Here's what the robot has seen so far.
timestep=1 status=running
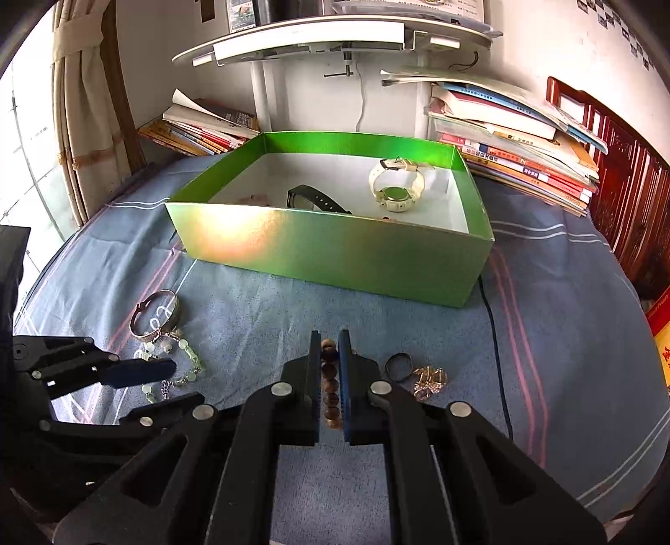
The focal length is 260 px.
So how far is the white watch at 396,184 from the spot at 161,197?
My estimate is 390 mm.
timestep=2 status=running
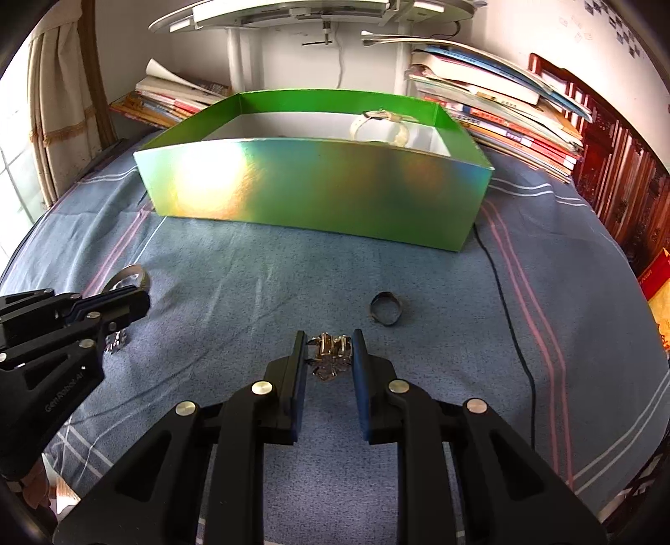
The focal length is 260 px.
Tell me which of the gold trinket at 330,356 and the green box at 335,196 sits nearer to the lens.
Looks like the gold trinket.
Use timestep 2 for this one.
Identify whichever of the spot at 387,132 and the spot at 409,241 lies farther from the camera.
The spot at 387,132 lies farther out.
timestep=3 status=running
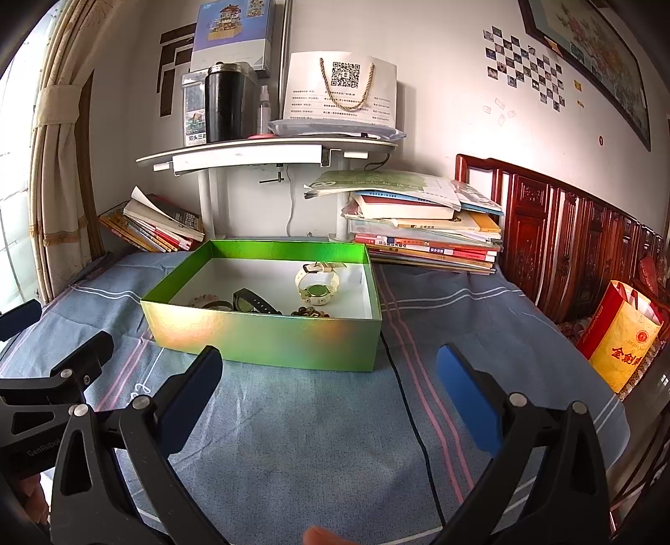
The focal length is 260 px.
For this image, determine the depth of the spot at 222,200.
Maybe 650 mm.
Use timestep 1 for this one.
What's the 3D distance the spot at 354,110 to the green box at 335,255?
Close to 489 mm.
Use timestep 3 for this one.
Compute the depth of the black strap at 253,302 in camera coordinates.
I'd estimate 323 mm.
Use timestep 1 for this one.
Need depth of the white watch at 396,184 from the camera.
Maybe 308 mm.
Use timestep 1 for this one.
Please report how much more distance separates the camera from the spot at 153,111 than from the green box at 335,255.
268 mm behind.
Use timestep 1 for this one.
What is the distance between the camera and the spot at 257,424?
That's 60 mm.
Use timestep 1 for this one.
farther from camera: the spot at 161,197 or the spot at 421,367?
That would be the spot at 161,197.
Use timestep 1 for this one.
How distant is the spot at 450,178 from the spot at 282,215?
Straight line: 239 mm.
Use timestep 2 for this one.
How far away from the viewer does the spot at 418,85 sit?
It's 284 mm away.
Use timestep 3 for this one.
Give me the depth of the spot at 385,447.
185 mm, roughly.
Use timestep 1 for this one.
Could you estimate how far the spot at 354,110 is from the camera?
Close to 513 mm.
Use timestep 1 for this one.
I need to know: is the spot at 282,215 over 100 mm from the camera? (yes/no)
Yes.
